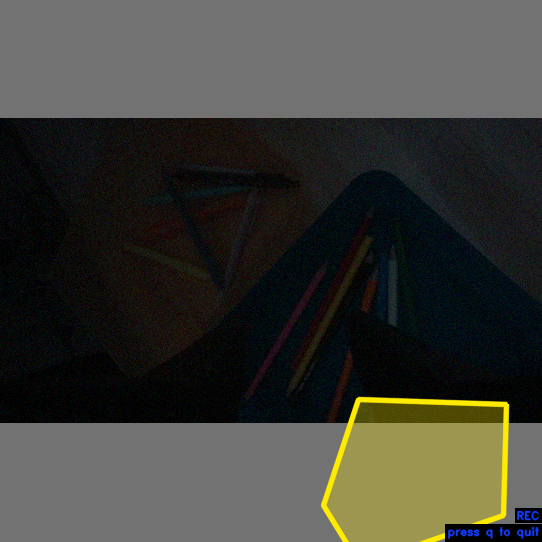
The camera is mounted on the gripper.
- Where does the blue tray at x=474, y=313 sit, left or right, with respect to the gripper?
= right
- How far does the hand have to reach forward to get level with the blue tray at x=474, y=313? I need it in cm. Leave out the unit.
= 9.6
